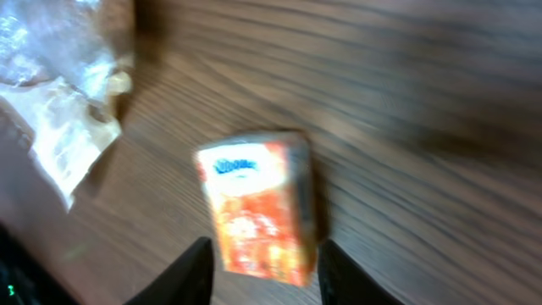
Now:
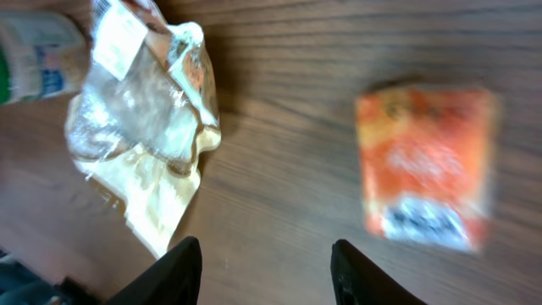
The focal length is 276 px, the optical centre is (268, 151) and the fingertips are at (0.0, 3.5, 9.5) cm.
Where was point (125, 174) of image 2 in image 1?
[38, 108]
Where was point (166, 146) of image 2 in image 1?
[83, 84]
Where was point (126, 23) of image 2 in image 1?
out of view
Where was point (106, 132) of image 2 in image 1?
[25, 57]
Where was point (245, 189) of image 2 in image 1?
[158, 148]
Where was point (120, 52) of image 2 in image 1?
out of view
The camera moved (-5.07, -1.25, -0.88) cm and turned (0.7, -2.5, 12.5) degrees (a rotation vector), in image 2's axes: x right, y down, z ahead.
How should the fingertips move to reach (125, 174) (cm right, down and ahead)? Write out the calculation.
Match in image 1: (38, 108)
Lens distortion: small
With the camera's turn undone = (38, 108) rotated by (-0.7, 2.5, -12.5) degrees = (54, 161)
Parallax in x = 54 - 125 = -71 px
Pixels from centre = 54 - 268 = -214 px
Depth = (focal length × move right - pixels from centre × move ahead) / parallax = (276 × (-5.07) - (-214) × (-0.88)) / (-71) = (-1399.32 - 188.32) / (-71) = -1587.64 / (-71) = 22.4 cm
Right of the camera = (x - centre x) × depth / focal length = (125 - 268) × 22.4 / 276 = -11.6 cm
Down from the camera = (y - centre y) × depth / focal length = (174 - 151) × 22.4 / 276 = 1.9 cm
From the fingertips = (right, down, depth) - fingertips = (-11.6, 1.9, 22.4) - (0.0, 3.5, 9.5) = (-11.6, -1.6, 12.9) cm
Between the fingers? no
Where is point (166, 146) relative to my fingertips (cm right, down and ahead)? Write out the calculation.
Match in image 1: (83, 84)
Lens distortion: small
With the camera's turn undone = (83, 84) rotated by (-0.7, 2.5, -12.5) degrees = (91, 128)
Parallax in x = 91 - 166 = -75 px
Pixels from centre = 91 - 268 = -177 px
Depth = (focal length × move right - pixels from centre × move ahead) / parallax = (276 × (-5.07) - (-177) × (-0.88)) / (-75) = (-1399.32 - 155.76) / (-75) = -1555.08 / (-75) = 20.7 cm
Right of the camera = (x - centre x) × depth / focal length = (166 - 268) × 20.7 / 276 = -7.7 cm
Down from the camera = (y - centre y) × depth / focal length = (146 - 151) × 20.7 / 276 = -0.4 cm
From the fingertips = (right, down, depth) - fingertips = (-7.7, -0.4, 20.7) - (0.0, 3.5, 9.5) = (-7.7, -3.9, 11.2) cm
Between the fingers? no
